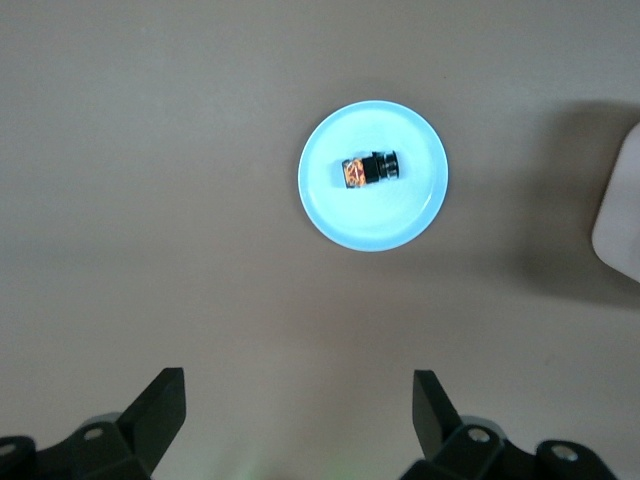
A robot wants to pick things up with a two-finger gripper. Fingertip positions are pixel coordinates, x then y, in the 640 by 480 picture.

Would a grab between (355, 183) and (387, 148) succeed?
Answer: No

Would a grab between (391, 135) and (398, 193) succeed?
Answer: Yes

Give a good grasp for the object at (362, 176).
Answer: [[369, 142], [373, 189]]

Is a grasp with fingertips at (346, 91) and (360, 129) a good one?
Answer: Yes

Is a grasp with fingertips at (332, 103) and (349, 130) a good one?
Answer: Yes

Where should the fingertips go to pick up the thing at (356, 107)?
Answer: [[328, 97], [352, 136]]

